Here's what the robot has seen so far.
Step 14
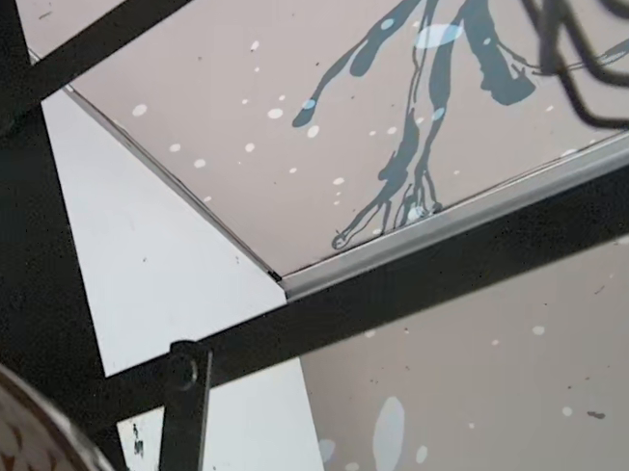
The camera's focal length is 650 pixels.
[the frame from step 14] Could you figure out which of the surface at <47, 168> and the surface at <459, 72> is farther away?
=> surface at <459, 72>
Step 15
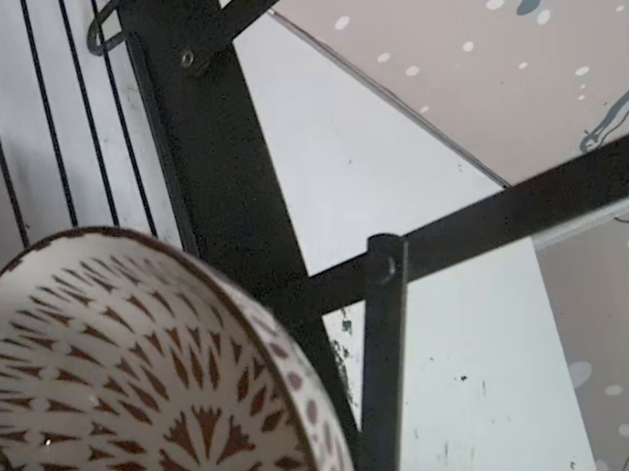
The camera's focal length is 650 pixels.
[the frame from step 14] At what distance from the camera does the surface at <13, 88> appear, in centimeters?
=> 19.5
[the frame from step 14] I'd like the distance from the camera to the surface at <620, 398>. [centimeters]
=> 56.4
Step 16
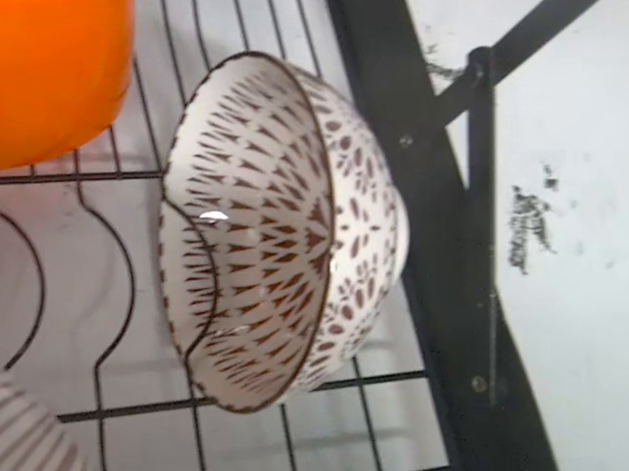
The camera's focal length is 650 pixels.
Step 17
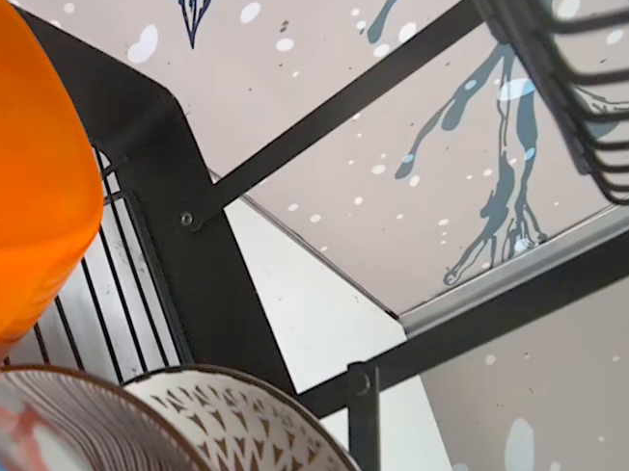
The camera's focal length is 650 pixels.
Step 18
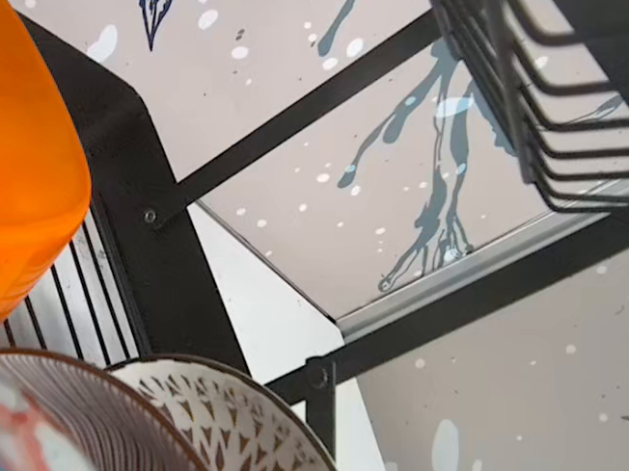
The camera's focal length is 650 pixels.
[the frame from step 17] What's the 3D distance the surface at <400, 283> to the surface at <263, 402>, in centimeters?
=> 55.0
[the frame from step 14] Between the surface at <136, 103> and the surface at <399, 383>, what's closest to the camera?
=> surface at <136, 103>
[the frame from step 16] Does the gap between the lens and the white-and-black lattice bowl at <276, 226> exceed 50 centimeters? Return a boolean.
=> False
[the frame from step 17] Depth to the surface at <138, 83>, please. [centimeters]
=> 30.5
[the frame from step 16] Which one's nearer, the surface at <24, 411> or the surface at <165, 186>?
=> surface at <24, 411>
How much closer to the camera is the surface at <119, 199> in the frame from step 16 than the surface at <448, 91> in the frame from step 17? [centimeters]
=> 29.1
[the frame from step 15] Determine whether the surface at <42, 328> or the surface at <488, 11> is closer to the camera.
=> surface at <42, 328>
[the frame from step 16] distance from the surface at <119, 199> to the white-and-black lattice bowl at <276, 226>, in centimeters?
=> 6.9
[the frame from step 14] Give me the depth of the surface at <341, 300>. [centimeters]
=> 16.0
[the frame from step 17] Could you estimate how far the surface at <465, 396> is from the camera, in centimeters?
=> 73.3
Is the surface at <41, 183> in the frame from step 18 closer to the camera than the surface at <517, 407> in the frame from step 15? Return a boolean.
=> True
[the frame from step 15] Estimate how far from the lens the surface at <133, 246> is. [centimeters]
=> 13.9
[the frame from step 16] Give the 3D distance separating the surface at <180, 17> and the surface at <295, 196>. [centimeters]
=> 12.1
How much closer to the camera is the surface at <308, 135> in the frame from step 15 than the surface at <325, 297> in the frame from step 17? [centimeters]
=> 16.7
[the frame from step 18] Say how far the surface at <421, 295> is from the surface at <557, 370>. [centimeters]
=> 14.3
